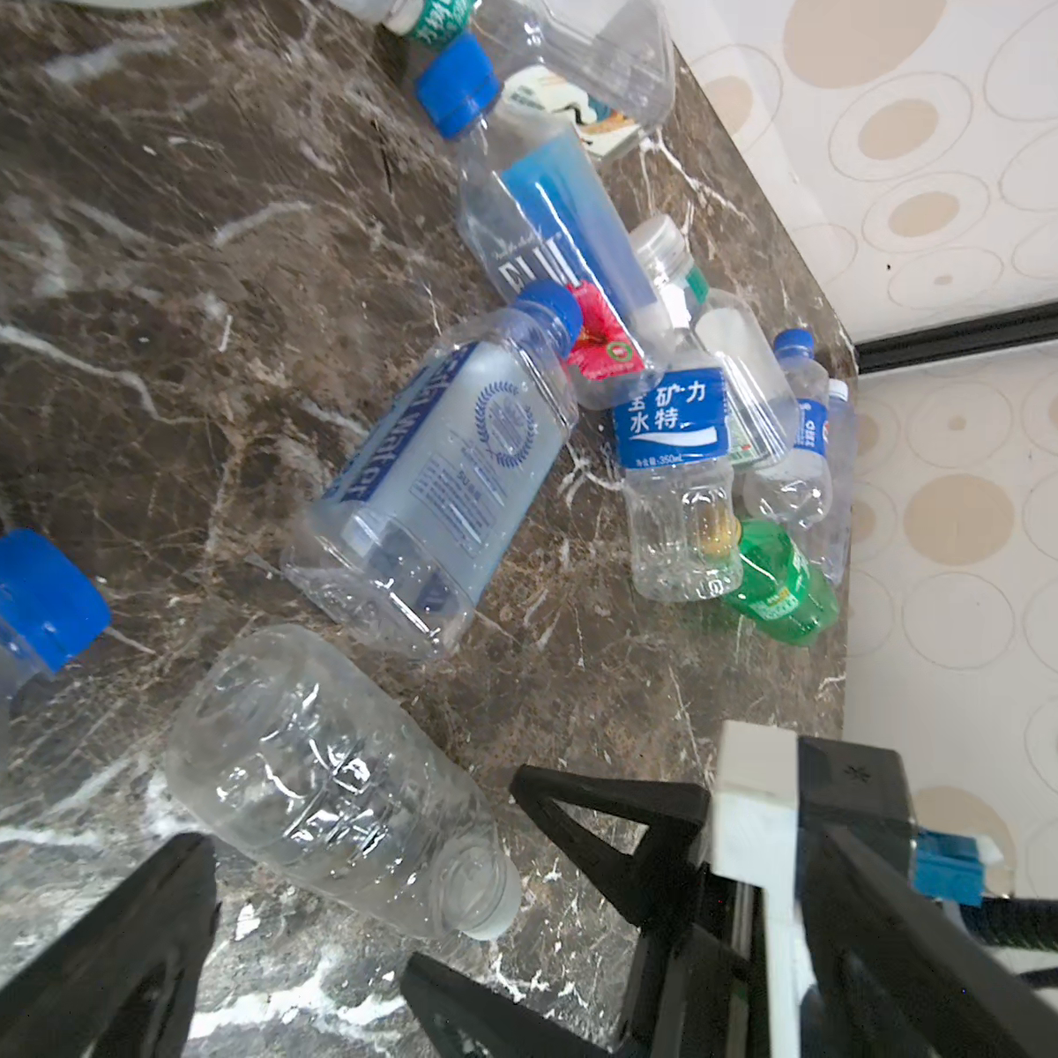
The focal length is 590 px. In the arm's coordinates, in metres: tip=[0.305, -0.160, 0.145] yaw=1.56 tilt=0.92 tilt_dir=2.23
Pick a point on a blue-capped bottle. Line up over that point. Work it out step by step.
Blue-capped bottle: at (398, 548)
Where the gripper would land: (253, 751)
Error right in the picture ≈ 0.037 m
Error up in the picture ≈ 0.050 m
Picture right, in the arm's axes = (cos(yaw), sin(yaw)) = (cos(1.56), sin(1.56)) = (0.011, 1.000)
Picture up, in the arm's axes = (-sin(yaw), cos(yaw)) = (-1.000, 0.011)
Move = error right × picture right + error up × picture up = 0.037 × (0.011, 1.000) + 0.050 × (-1.000, 0.011) = (-0.050, 0.038) m
New position = tip + move = (0.305, -0.160) + (-0.050, 0.038) = (0.255, -0.122) m
Distance to move = √((-0.050)² + 0.038²) = 0.063 m
Lined up to begin with (within 0.02 m)? 0.063 ≥ 0.02, so no
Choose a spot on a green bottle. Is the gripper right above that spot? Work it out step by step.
Green bottle: at (786, 597)
Where the gripper would land: (253, 751)
Error right in the picture ≈ 0.359 m
Error up in the picture ≈ 0.024 m
Picture right, in the arm's axes = (cos(yaw), sin(yaw)) = (cos(1.56), sin(1.56)) = (0.011, 1.000)
Picture up, in the arm's axes = (-sin(yaw), cos(yaw)) = (-1.000, 0.011)
Move = error right × picture right + error up × picture up = 0.359 × (0.011, 1.000) + 0.024 × (-1.000, 0.011) = (-0.020, 0.359) m
New position = tip + move = (0.305, -0.160) + (-0.020, 0.359) = (0.285, 0.199) m
Distance to move = √((-0.020)² + 0.359²) = 0.360 m
Lined up (within 0.02 m)? 0.360 ≥ 0.02, so no
